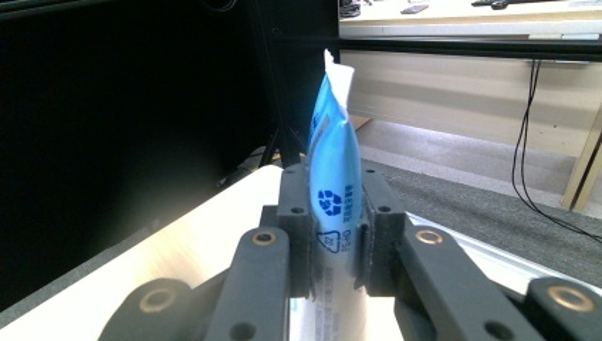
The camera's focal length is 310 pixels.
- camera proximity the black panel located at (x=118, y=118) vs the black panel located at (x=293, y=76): black panel located at (x=118, y=118)
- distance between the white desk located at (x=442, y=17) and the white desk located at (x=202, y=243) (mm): 1123
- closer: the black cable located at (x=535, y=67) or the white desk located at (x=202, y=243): white desk
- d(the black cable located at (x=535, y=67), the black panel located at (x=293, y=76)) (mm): 916
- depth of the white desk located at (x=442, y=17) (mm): 1098
